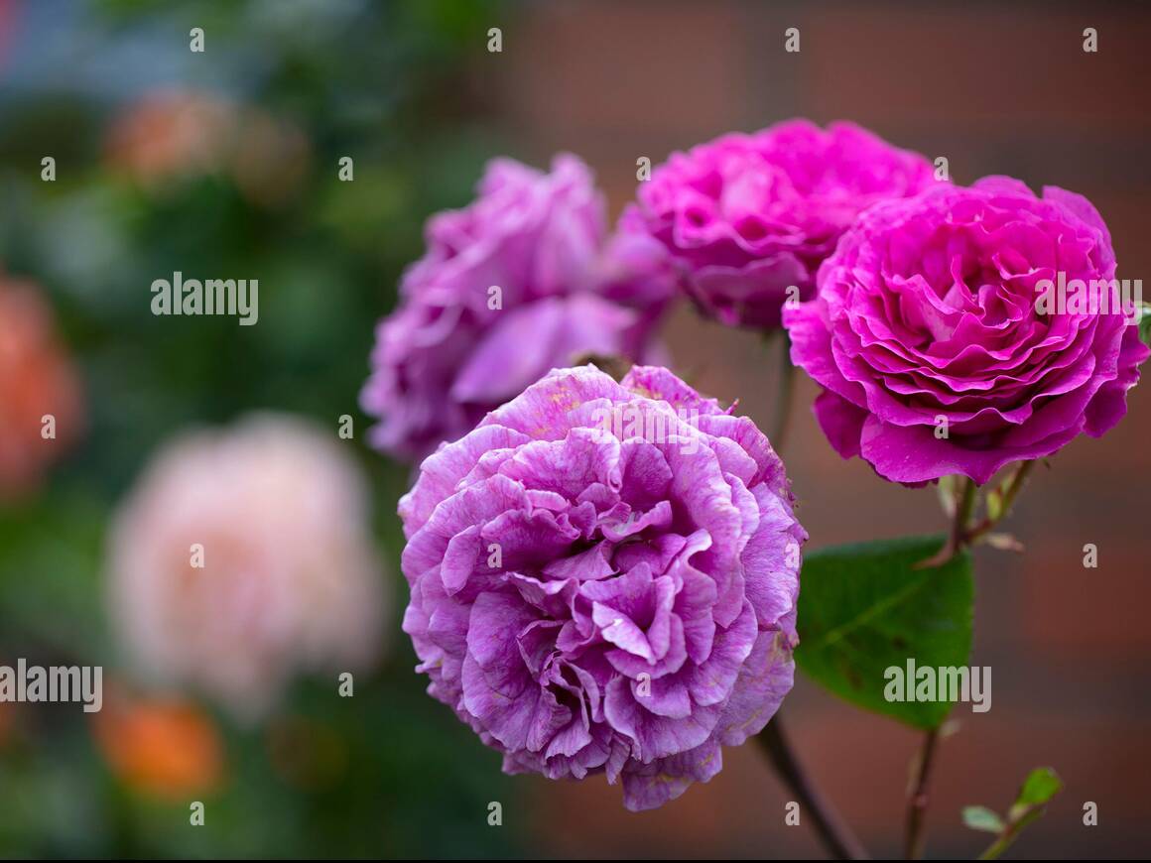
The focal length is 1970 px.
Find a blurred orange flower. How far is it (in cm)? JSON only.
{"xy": [206, 144], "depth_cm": 72.1}
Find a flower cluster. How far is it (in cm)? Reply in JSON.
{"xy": [680, 489], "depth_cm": 36.5}
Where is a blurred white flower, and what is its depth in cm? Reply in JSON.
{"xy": [246, 564], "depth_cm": 69.0}
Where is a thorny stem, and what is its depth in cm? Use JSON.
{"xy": [773, 733], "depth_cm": 40.7}
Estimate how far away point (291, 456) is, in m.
0.702
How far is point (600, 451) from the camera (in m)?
0.365
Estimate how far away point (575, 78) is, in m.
0.840
